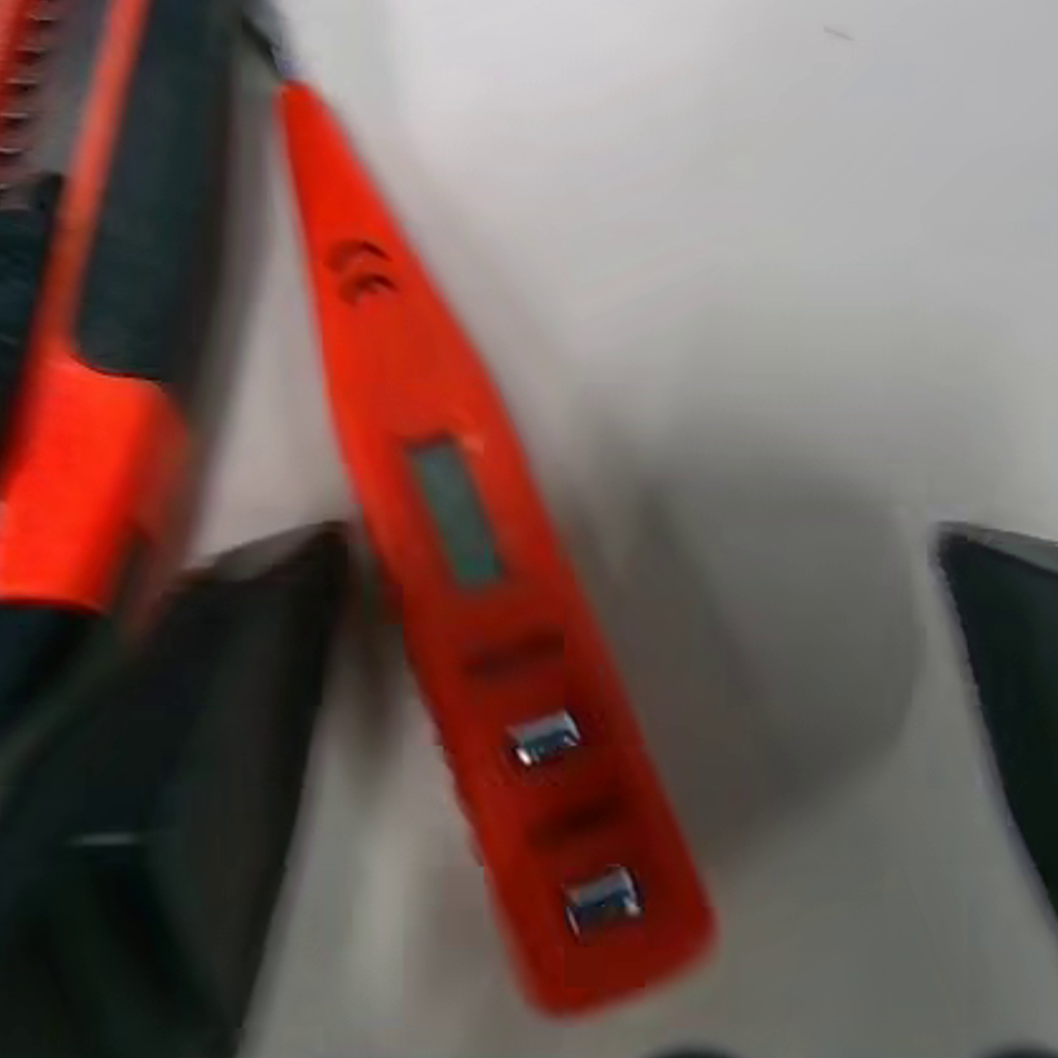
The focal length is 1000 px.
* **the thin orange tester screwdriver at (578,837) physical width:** 1.7 centimetres.
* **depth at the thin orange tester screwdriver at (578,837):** 8.6 centimetres.
